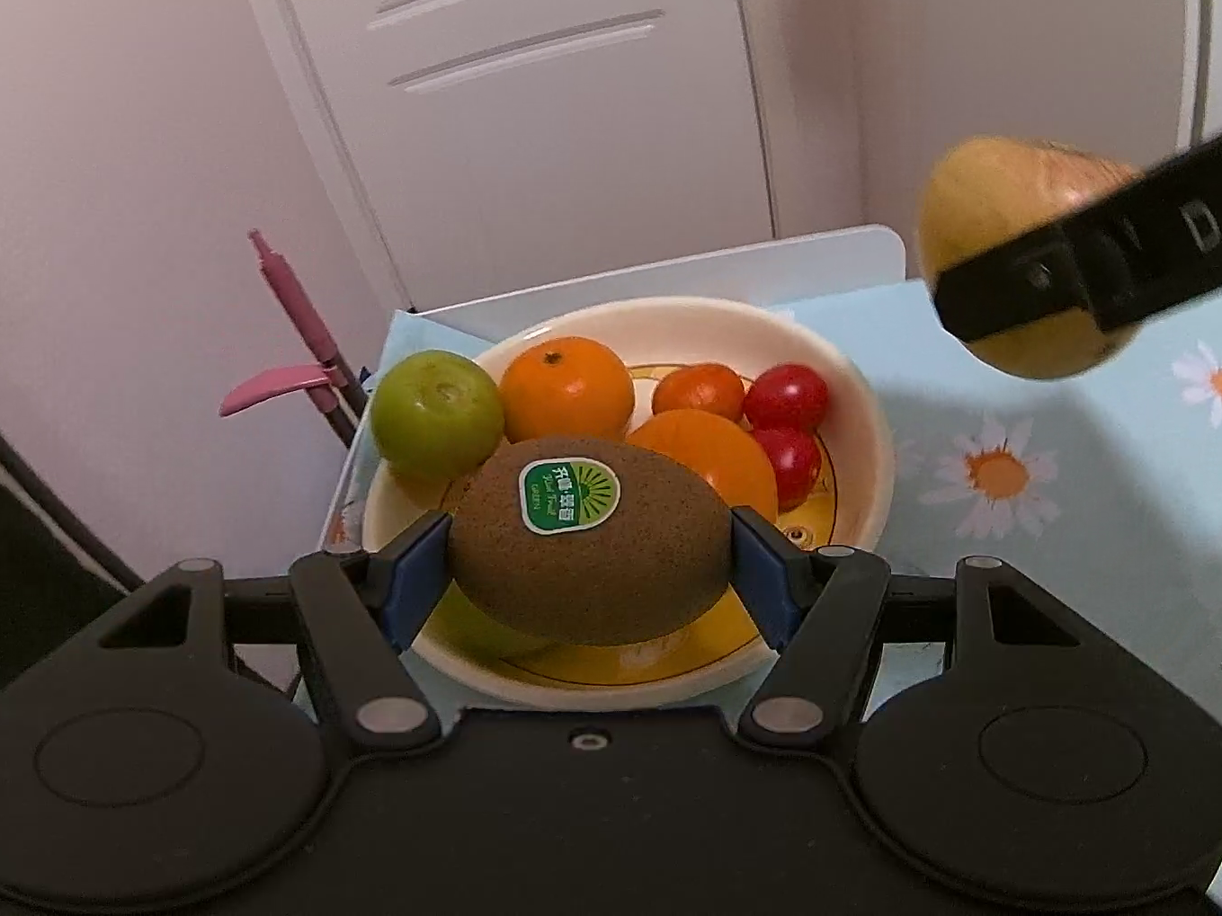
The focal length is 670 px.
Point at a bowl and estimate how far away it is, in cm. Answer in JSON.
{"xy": [655, 337], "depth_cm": 31.7}
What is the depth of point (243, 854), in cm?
3.8
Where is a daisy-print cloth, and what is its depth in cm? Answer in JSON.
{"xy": [1155, 484], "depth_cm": 19.9}
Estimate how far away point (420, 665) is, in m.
0.23
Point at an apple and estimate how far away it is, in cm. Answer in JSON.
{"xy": [436, 411], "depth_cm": 24.1}
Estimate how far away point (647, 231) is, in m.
1.27
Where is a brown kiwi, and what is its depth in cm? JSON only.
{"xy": [631, 577], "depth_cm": 12.5}
